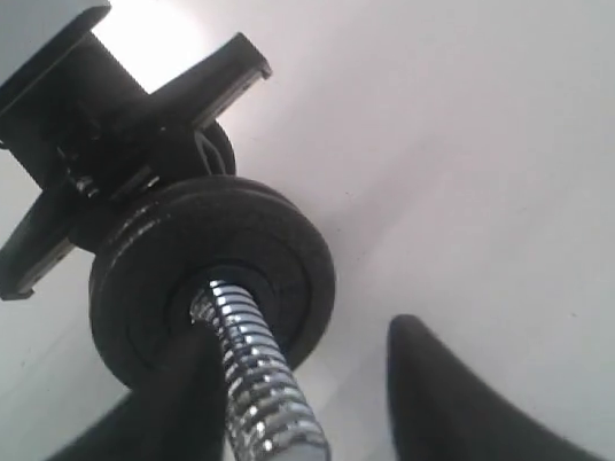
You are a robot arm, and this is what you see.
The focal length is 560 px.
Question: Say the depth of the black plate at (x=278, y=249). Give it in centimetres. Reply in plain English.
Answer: Estimated at 19.6 centimeters.

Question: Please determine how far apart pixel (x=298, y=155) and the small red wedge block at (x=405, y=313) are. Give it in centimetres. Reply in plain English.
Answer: This photo doesn't show any small red wedge block.

